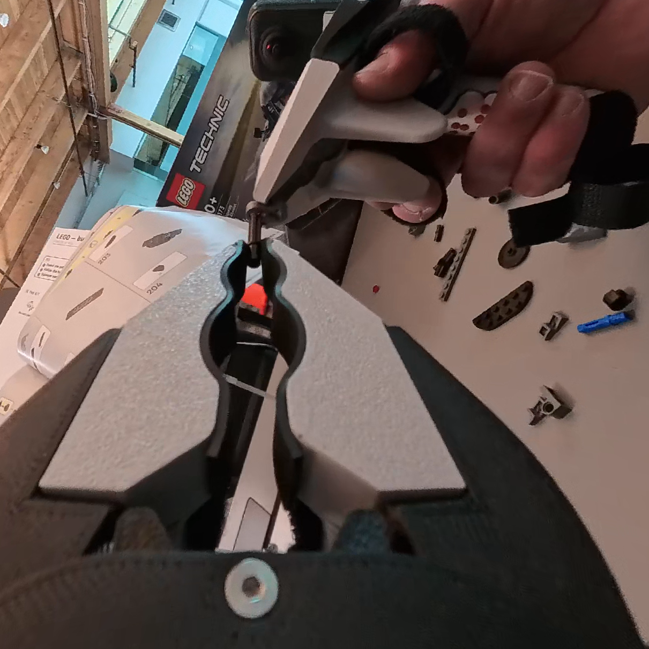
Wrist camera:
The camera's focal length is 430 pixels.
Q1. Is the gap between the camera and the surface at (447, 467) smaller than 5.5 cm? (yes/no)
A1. no

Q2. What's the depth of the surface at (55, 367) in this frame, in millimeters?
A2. ~351 mm

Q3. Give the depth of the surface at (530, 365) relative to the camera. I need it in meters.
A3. ~0.284 m

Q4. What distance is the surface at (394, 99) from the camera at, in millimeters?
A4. ~170 mm

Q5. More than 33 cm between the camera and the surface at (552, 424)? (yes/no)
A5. no

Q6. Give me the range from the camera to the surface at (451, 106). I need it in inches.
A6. ~7.5 in

